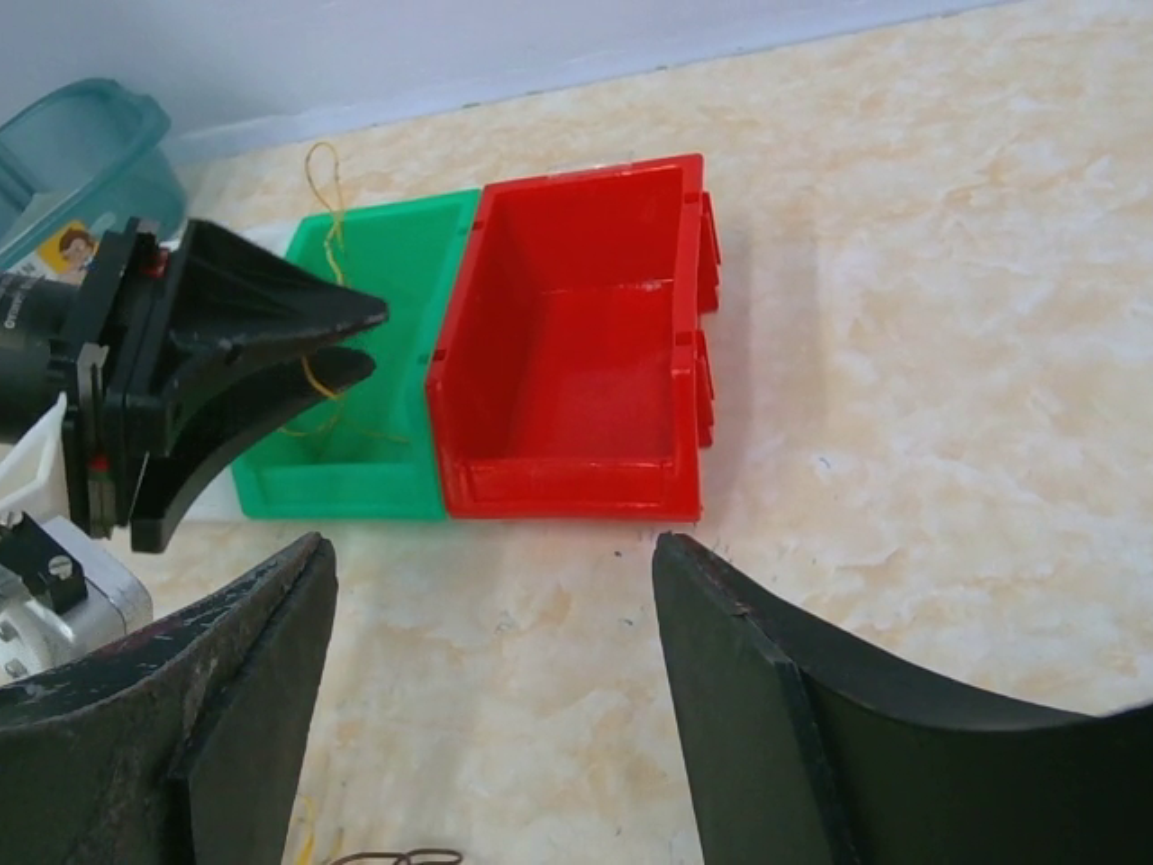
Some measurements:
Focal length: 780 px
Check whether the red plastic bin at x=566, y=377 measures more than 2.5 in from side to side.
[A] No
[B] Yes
[B] Yes
